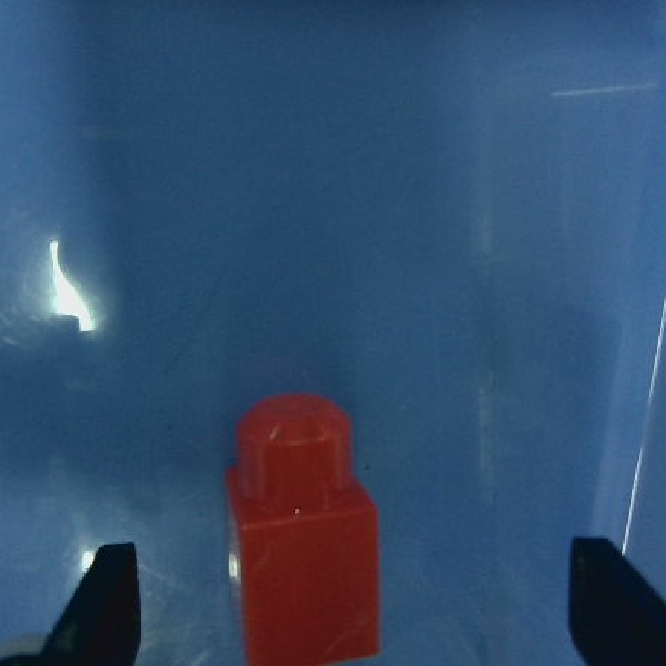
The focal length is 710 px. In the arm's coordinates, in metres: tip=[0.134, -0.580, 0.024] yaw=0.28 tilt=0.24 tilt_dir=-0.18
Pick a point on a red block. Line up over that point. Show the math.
Red block: at (306, 550)
Going straight down, the gripper lands at: (349, 555)
Error right in the image ≈ -0.011 m
Error up in the image ≈ 0.005 m
Image right, in the arm's axes = (cos(yaw), sin(yaw)) = (cos(0.28), sin(0.28)) = (0.961, 0.276)
Image up, in the arm's axes = (-sin(yaw), cos(yaw)) = (-0.276, 0.961)
Move = error right · image right + error up · image up = -0.011 · (0.961, 0.276) + 0.005 · (-0.276, 0.961) = (-0.012, 0.002) m
Target = tip + move = (0.134, -0.580) + (-0.012, 0.002) = (0.122, -0.578) m
Length of the move = √((-0.012)² + 0.002²) = 0.012 m
Lined up before moving (within 0.02 m)? 0.012 < 0.02, so yes
